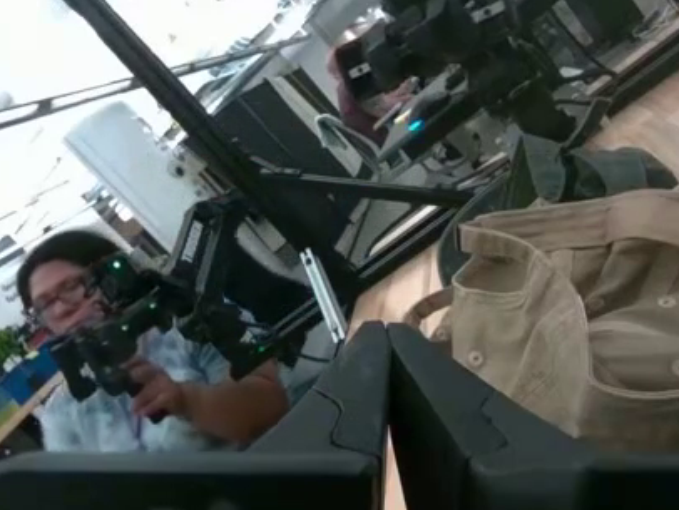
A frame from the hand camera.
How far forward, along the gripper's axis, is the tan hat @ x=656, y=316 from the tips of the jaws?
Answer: Approximately 18.1 cm.
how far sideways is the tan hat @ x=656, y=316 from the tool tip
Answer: About 17.5 cm to the right.
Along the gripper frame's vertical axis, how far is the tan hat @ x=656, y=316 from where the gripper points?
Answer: You'd move 9.1 cm down.
